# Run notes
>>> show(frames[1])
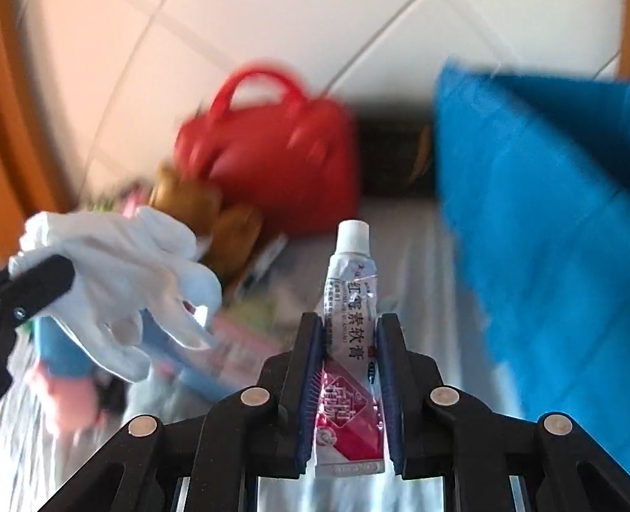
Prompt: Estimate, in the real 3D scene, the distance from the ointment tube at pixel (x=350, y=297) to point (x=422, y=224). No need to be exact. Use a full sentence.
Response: The straight-line distance between the ointment tube at pixel (x=350, y=297) and point (x=422, y=224) is 544 millimetres.

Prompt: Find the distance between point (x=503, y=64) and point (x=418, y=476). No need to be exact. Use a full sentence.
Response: A straight line from point (x=503, y=64) to point (x=418, y=476) would be 803 millimetres long.

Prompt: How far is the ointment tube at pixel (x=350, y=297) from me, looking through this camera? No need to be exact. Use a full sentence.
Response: The ointment tube at pixel (x=350, y=297) sits 129 millimetres from the camera.

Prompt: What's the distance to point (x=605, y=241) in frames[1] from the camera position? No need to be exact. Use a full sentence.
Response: From the look of it, point (x=605, y=241) in frames[1] is 156 millimetres from the camera.

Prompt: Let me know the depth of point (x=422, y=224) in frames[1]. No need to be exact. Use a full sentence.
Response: The camera sees point (x=422, y=224) in frames[1] at a depth of 639 millimetres.

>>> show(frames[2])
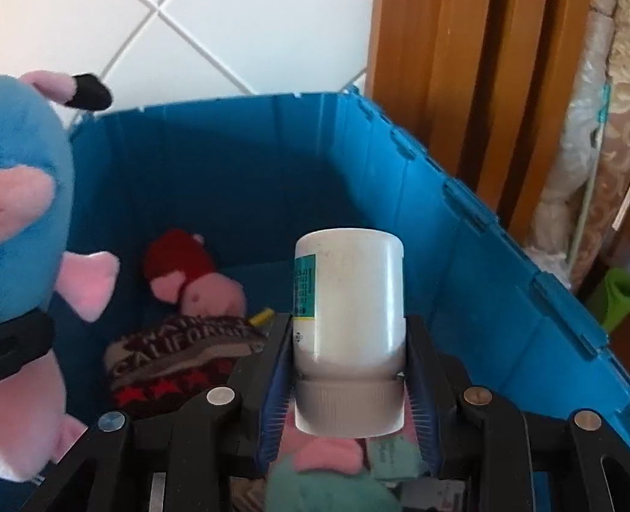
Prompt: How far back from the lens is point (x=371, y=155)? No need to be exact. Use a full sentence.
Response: From the look of it, point (x=371, y=155) is 412 millimetres from the camera.

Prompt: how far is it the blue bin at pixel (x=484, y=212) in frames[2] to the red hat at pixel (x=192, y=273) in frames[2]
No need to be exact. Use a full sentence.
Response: The estimated distance from the red hat at pixel (x=192, y=273) in frames[2] to the blue bin at pixel (x=484, y=212) in frames[2] is 395 millimetres.

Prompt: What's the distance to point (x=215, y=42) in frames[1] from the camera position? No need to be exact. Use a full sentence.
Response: Seen from the camera, point (x=215, y=42) in frames[1] lies at a depth of 663 millimetres.

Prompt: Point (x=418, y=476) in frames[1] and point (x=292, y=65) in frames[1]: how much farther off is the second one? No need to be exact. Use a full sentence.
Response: Relative to the camera, point (x=292, y=65) in frames[1] is deeper than point (x=418, y=476) in frames[1] by 620 millimetres.

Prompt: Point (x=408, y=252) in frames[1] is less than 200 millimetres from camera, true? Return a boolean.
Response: false

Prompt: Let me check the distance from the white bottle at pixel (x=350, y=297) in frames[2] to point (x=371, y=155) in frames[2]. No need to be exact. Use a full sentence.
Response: Measured point to point, the white bottle at pixel (x=350, y=297) in frames[2] and point (x=371, y=155) in frames[2] are 336 millimetres apart.

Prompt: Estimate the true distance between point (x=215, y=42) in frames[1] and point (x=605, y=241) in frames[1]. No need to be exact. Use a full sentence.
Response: The distance from point (x=215, y=42) in frames[1] to point (x=605, y=241) in frames[1] is 757 millimetres.

